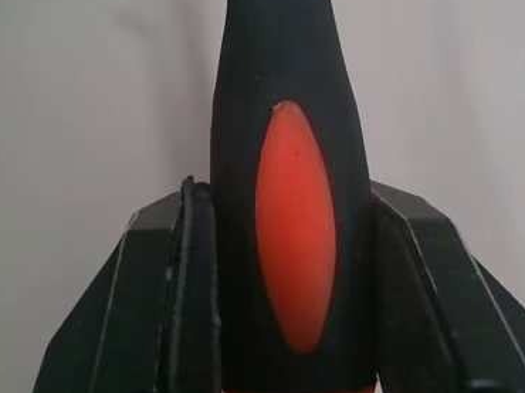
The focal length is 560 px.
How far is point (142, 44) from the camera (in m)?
0.183
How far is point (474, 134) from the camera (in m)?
0.166
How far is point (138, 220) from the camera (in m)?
0.076
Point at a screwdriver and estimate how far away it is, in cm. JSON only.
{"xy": [290, 178], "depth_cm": 7.8}
